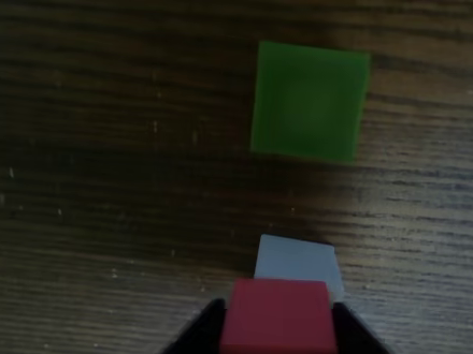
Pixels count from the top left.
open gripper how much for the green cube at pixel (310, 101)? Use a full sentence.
The true width of the green cube at pixel (310, 101) is 25 millimeters.

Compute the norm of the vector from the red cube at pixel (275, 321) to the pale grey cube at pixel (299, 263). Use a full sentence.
The distance of the red cube at pixel (275, 321) from the pale grey cube at pixel (299, 263) is about 33 millimeters.

